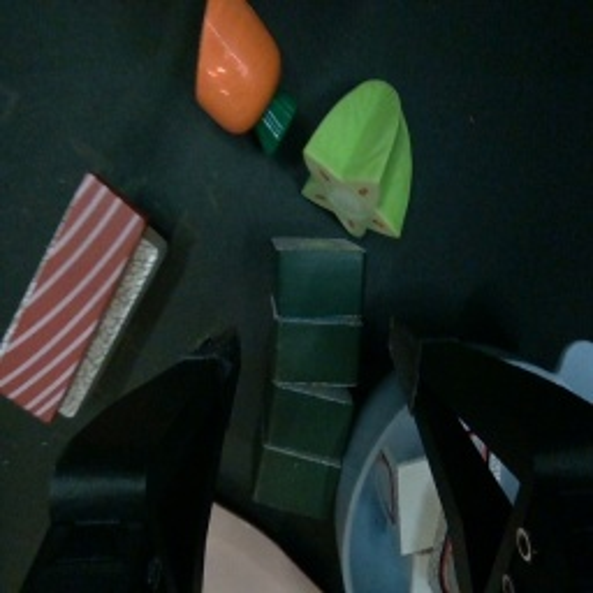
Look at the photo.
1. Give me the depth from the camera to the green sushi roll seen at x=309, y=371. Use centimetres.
15.5 centimetres.
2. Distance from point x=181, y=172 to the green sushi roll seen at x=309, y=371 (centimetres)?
9.2 centimetres.
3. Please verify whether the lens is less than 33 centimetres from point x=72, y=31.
Yep.
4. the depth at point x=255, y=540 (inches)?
7.8 inches.
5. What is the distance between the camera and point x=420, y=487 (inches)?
6.0 inches.
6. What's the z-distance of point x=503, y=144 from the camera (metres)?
0.184 metres.
